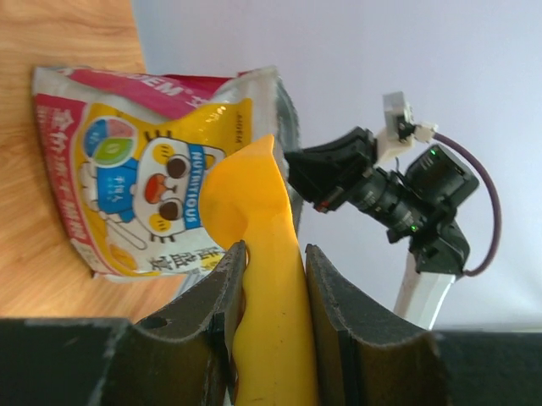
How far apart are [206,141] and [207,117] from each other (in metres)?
0.023

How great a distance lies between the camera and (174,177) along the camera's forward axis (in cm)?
36.6

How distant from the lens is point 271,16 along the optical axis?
0.728 metres

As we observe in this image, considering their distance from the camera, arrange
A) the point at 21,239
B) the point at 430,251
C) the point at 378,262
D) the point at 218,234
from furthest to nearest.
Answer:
the point at 378,262, the point at 430,251, the point at 21,239, the point at 218,234

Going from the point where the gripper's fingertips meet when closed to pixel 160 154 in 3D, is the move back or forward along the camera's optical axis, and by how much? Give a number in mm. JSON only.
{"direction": "forward", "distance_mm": 215}

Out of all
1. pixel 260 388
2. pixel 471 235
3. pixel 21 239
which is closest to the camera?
pixel 260 388

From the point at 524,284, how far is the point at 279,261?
0.971 metres

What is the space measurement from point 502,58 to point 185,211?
687 mm

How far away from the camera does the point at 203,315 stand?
0.078m

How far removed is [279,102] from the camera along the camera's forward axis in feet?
1.225

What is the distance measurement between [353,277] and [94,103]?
0.735 m

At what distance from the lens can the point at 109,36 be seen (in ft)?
1.947

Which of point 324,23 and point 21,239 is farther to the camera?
point 324,23

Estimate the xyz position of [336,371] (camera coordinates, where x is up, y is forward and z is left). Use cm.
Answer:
(-3.3, 7.1, -1.3)

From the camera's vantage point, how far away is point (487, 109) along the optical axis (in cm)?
72.9

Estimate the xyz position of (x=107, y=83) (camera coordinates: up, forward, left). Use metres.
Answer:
(0.129, 0.398, 0.176)

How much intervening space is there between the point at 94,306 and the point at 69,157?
22.7 cm

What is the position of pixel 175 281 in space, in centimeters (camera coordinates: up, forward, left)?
(-16.6, 77.7, 20.1)

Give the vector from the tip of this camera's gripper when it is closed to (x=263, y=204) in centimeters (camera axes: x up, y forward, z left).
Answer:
(1.8, 1.6, 0.6)

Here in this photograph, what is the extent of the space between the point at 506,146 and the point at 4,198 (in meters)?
0.861

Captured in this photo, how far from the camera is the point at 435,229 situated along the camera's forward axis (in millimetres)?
450

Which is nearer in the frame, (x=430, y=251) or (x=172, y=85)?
(x=172, y=85)

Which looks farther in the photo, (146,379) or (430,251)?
(430,251)

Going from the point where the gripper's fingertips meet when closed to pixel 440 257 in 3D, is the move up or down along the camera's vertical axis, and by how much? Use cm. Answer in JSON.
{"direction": "down", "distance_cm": 5.2}

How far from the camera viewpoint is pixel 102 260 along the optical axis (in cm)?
44.1

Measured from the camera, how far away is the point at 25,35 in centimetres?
42.6

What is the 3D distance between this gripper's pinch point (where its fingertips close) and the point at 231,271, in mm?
43
